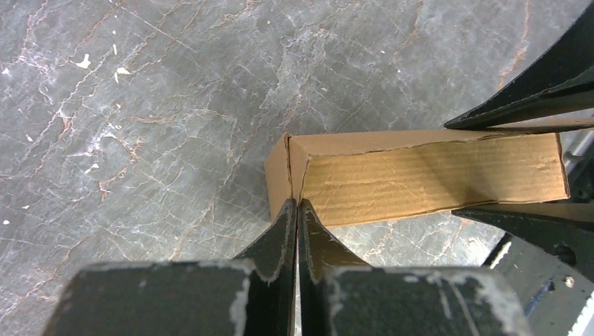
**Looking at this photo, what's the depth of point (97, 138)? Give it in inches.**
8.4 inches

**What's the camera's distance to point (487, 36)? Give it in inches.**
12.8 inches

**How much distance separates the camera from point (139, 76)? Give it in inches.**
8.8 inches

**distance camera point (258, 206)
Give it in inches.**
9.4 inches

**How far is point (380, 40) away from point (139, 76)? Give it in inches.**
8.4 inches

